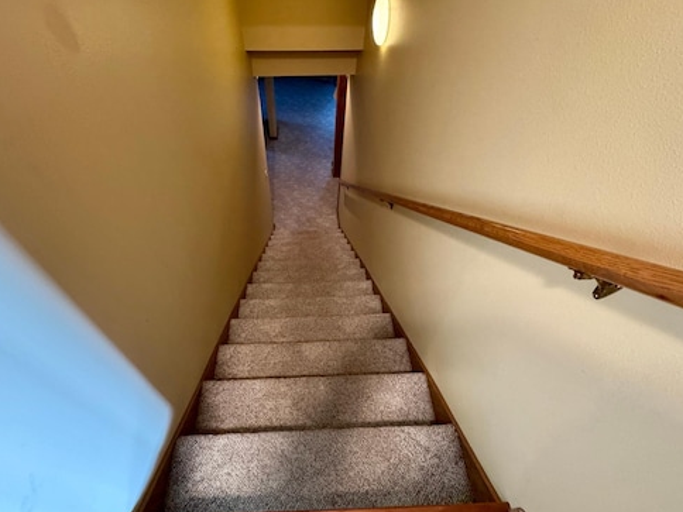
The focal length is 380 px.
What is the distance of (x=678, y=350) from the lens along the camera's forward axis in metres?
0.60

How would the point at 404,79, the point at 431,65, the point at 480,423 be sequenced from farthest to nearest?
the point at 404,79 → the point at 431,65 → the point at 480,423

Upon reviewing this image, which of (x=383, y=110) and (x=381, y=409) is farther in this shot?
(x=383, y=110)

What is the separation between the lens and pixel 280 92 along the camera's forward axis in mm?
9412

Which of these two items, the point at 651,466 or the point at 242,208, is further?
the point at 242,208

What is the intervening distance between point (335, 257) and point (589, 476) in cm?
343

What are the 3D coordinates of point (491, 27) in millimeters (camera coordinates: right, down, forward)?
(412, -635, 1047)

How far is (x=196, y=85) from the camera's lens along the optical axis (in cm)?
178

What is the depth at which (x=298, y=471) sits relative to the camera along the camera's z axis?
1290 millimetres

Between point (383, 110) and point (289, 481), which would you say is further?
point (383, 110)

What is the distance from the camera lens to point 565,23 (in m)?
0.77

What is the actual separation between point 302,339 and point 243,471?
949 millimetres

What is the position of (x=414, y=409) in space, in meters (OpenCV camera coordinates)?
(0.29, 0.62, 1.61)

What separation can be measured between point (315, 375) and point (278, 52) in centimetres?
338

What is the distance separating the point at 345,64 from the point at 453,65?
291 centimetres

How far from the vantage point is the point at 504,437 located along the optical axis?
111 cm

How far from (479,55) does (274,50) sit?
2890mm

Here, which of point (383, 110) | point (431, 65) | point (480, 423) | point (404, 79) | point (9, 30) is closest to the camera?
point (9, 30)

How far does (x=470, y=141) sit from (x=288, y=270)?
9.16ft

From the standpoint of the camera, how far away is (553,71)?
0.81 m

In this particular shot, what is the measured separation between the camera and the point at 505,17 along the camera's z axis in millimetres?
975

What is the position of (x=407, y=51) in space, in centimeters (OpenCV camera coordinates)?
(33, -105, 190)

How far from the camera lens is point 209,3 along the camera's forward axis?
2.06 m
